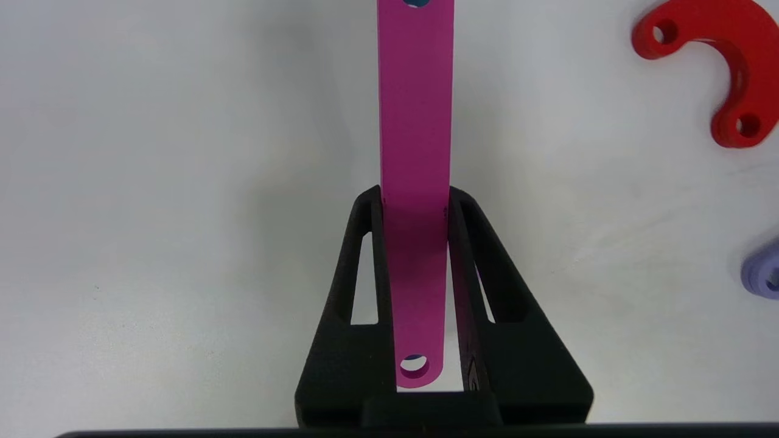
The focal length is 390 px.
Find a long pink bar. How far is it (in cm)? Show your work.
Location: (415, 121)
Edges: (381, 194), (448, 194)
Span in the image = 448 - 381 = 67 px
Actual span ≈ 2.0 cm
Distance = focal length × actual span / span in the image = 390 × 2.0 / 67 = 11.6 cm
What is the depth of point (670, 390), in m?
0.165
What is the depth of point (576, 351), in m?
0.163
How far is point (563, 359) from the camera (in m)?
0.071
